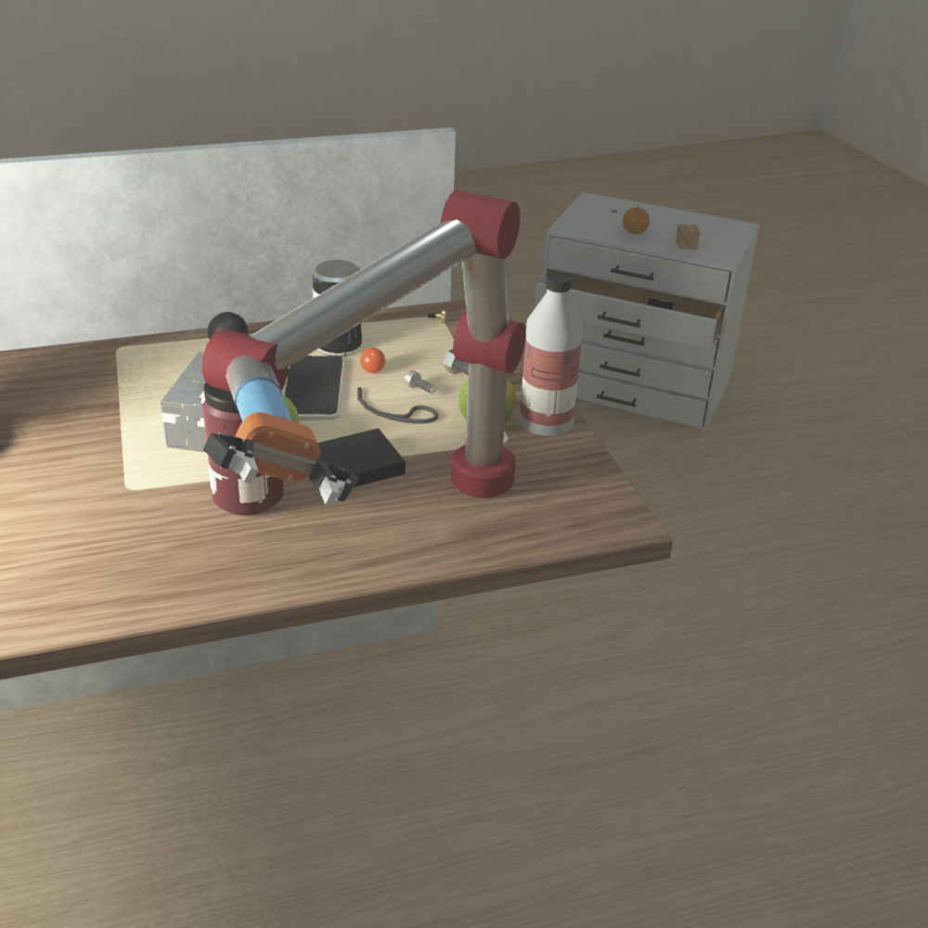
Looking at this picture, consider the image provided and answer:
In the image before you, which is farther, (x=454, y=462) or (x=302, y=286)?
(x=302, y=286)

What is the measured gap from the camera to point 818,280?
4100 mm

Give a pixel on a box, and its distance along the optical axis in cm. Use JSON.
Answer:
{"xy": [364, 456], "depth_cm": 140.8}

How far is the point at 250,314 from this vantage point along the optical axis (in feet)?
6.575

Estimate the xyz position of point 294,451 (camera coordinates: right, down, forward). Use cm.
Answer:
(-14.6, -1.1, 100.5)

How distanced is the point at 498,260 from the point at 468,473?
0.914 ft

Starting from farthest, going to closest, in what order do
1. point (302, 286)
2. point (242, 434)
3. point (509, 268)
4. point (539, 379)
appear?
point (509, 268) → point (302, 286) → point (539, 379) → point (242, 434)

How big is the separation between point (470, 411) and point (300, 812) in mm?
1115

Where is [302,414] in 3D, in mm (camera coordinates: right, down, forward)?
(-208, -64, 1503)

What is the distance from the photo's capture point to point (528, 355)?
57.15 inches

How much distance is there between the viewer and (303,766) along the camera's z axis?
7.338 ft

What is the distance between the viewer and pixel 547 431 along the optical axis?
149.3cm

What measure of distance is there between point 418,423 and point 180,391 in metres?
0.302

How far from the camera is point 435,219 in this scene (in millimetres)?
2010

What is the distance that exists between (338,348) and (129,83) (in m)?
2.970

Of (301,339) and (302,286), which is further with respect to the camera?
(302,286)

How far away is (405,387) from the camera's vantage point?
1.583 metres

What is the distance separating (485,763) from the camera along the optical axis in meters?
2.259
